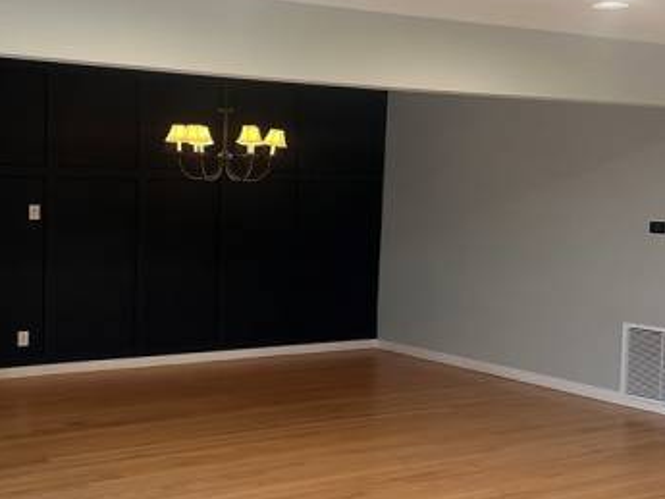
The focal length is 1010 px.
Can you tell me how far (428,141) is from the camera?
8811 millimetres

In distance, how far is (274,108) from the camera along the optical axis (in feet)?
28.3

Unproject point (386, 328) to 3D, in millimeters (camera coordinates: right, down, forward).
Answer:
(481, 722, 9292)

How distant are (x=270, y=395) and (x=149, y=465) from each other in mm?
1936

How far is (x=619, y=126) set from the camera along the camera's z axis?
7350mm

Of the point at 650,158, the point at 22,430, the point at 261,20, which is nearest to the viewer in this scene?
the point at 261,20

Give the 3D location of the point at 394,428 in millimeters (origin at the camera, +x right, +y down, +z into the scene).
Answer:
(381, 1132, 6428)

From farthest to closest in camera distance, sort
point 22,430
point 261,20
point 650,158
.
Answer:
point 650,158, point 22,430, point 261,20

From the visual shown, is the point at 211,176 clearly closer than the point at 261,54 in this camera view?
No

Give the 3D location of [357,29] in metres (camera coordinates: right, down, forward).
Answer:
(0.12, -1.07, 4.93)

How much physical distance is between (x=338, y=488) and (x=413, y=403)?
2.09 meters

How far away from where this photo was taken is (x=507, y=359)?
26.9 feet

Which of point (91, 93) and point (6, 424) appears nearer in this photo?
point (6, 424)

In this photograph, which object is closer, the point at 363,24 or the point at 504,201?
the point at 363,24

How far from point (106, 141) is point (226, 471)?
3.36m

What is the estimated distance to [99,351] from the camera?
7.83 metres

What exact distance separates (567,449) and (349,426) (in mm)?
1317

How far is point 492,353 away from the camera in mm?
8297

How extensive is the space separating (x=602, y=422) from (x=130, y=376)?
11.2 ft

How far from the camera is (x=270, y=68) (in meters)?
4.64

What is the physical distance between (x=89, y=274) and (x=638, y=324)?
406cm

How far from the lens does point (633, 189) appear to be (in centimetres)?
731

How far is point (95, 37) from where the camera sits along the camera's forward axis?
163 inches
